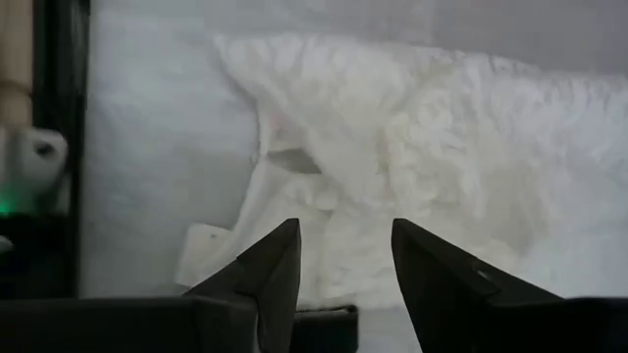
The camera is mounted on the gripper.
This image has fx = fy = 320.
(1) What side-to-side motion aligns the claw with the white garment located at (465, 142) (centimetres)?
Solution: 12.3 centimeters right
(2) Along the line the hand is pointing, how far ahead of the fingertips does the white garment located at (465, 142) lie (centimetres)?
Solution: 18.3 centimeters
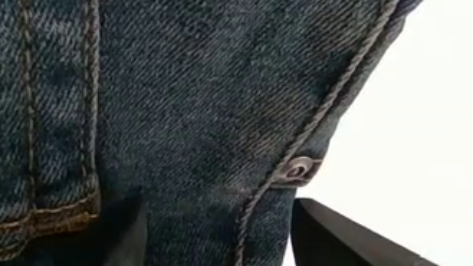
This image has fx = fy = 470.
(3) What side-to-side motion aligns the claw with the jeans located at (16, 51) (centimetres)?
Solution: 3.6 centimeters left
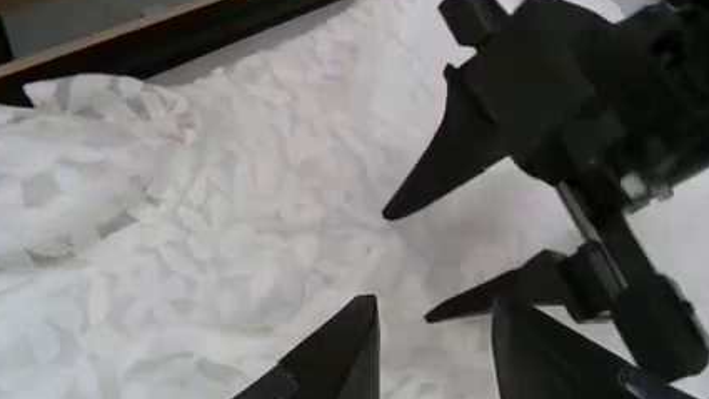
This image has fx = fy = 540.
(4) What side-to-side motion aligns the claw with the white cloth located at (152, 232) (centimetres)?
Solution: 11.9 centimeters left
